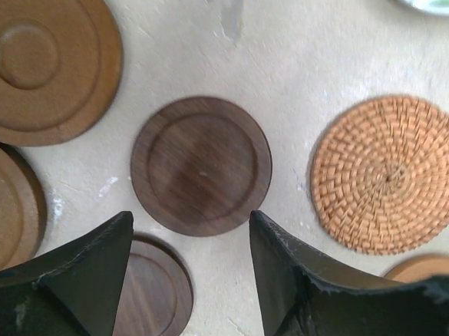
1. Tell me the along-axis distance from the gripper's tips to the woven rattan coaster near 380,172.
4.7 cm
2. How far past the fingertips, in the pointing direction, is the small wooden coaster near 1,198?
2.9 cm
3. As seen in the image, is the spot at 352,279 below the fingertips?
Yes
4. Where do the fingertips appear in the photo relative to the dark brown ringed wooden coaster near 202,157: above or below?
Below
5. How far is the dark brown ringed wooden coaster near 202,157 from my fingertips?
5.1 cm
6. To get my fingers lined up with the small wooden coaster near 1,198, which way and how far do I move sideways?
Left by 12.0 cm
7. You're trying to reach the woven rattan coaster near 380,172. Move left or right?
Right
